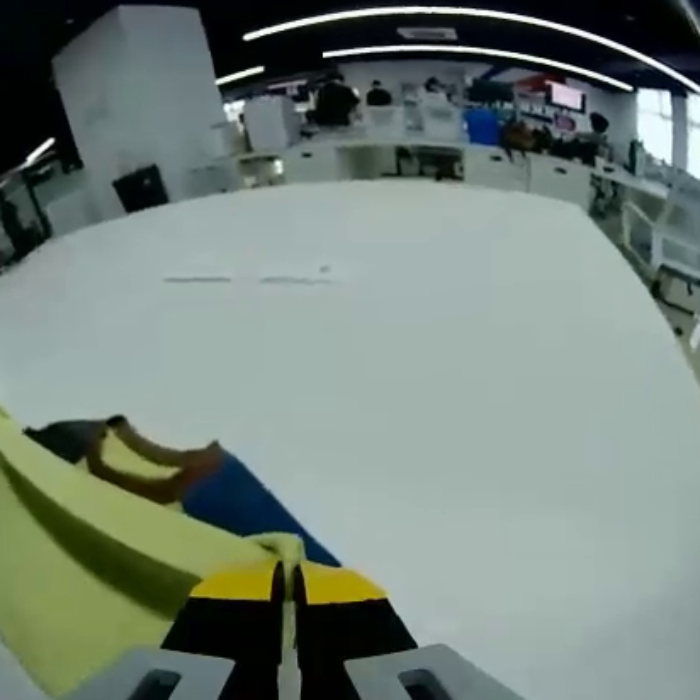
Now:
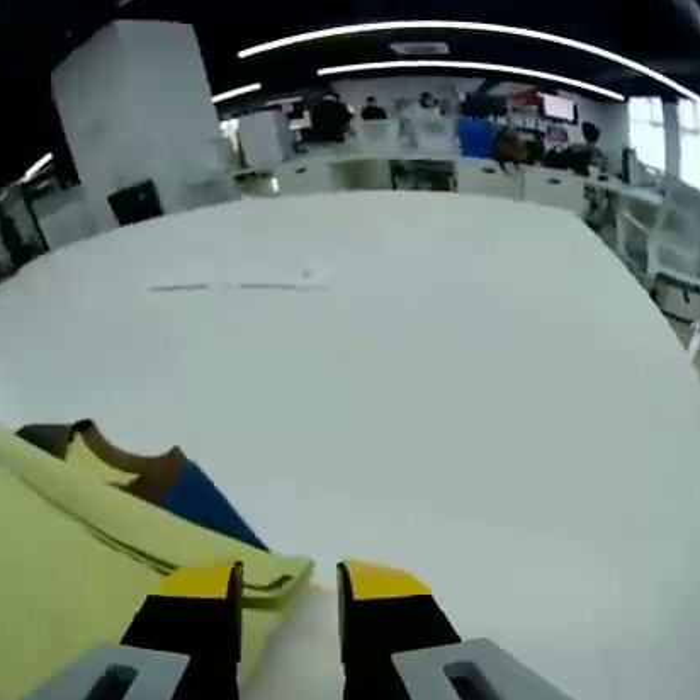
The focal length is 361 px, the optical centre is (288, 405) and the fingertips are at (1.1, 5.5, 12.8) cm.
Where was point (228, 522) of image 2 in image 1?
[274, 515]
